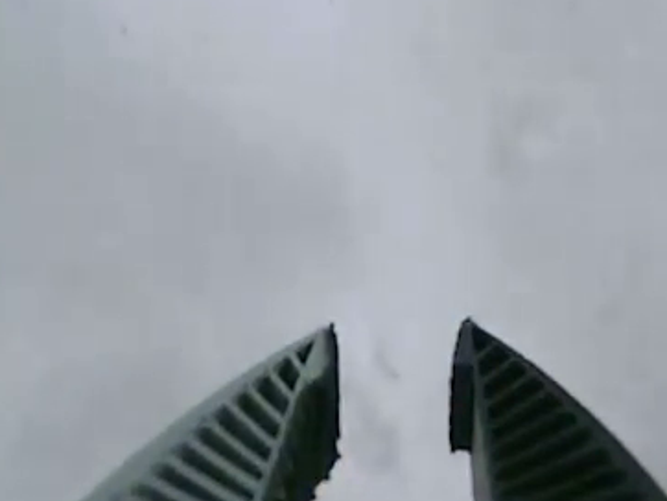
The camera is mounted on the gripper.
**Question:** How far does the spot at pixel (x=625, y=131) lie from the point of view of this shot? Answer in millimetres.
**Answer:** Around 147 millimetres

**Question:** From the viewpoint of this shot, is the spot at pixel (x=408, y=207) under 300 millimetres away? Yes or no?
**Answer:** Yes

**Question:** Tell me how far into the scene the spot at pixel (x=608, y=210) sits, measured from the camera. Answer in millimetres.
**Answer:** Around 149 millimetres

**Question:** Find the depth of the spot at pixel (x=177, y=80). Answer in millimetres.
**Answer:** Around 146 millimetres

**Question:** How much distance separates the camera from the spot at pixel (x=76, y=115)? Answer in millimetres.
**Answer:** Around 146 millimetres

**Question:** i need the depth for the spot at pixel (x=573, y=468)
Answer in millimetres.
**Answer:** Around 99 millimetres

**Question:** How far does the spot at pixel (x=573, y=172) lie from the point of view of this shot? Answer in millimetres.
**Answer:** Around 148 millimetres

